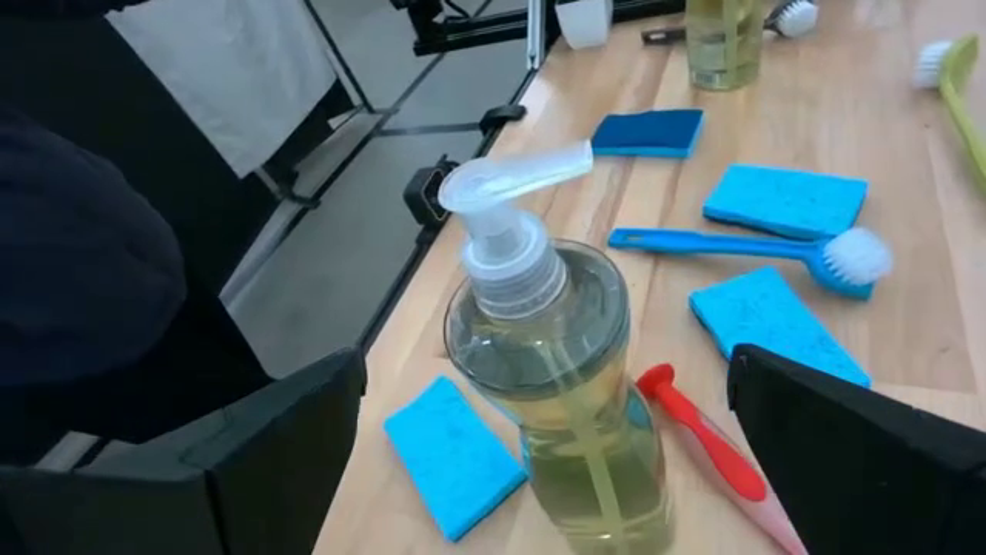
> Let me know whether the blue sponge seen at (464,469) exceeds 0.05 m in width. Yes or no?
yes
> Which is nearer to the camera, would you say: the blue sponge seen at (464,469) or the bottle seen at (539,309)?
the bottle
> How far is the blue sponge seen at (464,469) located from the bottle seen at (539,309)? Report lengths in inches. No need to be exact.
approximately 9 in
